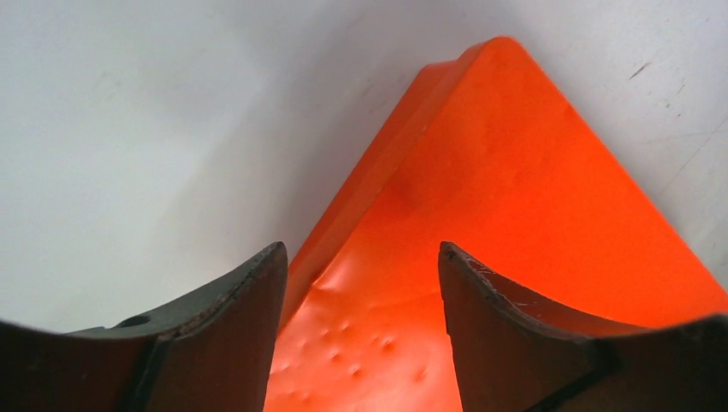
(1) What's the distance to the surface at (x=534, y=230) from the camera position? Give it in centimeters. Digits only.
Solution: 19.0
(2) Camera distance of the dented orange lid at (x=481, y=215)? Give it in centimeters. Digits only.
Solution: 17.8
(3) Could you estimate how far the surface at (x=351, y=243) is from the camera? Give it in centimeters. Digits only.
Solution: 16.0
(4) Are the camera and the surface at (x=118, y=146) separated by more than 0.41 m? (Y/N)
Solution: N
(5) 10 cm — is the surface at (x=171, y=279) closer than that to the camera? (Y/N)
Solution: N
